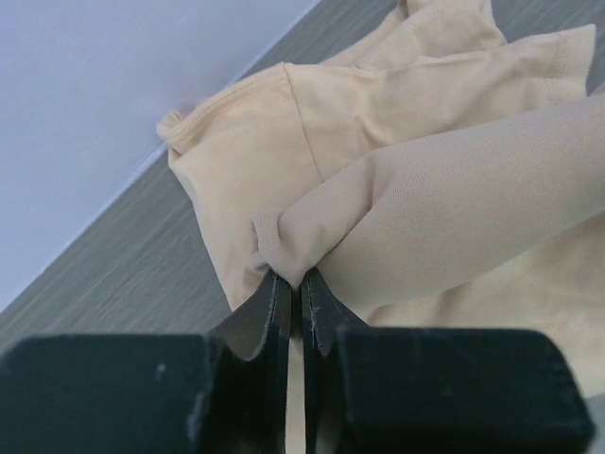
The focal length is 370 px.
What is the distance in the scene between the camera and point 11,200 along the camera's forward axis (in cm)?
22.6

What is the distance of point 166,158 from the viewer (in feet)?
0.925

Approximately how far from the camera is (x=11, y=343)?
0.963 ft

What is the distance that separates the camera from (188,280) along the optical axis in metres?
0.265

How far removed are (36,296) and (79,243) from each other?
2.22 inches

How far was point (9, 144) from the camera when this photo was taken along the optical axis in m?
0.198

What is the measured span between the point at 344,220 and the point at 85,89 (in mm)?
169

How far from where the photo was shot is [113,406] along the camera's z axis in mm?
30

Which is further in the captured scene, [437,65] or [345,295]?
[437,65]

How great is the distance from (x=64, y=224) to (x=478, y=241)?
11.01 inches

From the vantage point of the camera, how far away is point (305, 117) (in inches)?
8.85

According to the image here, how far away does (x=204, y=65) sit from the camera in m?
0.247

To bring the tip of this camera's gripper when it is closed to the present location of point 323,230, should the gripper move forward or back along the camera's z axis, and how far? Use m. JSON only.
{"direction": "back", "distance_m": 0.019}

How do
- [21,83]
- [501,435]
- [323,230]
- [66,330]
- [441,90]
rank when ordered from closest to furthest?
[501,435], [323,230], [21,83], [441,90], [66,330]

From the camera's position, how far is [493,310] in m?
0.175

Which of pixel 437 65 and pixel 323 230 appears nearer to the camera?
pixel 323 230

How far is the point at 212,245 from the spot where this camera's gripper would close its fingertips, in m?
0.093

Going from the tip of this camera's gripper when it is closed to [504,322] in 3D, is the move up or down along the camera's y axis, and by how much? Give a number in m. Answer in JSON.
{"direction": "down", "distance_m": 0.026}

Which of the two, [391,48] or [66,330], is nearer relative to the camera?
[391,48]

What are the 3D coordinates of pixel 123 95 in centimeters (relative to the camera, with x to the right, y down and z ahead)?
(-10.9, -8.1, 22.2)

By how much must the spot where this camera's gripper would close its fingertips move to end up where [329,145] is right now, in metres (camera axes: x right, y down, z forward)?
(0.019, -0.069, 0.074)

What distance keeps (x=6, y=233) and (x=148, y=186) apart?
3.73 inches

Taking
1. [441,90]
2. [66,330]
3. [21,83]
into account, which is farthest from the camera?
[66,330]

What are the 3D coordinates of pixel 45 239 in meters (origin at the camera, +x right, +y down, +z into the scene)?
(-0.191, 0.008, 0.272)

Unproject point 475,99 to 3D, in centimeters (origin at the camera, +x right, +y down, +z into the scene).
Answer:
(9.6, -7.2, 20.5)

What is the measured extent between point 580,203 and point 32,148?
0.851 feet

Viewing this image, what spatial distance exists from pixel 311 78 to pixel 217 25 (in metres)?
0.068
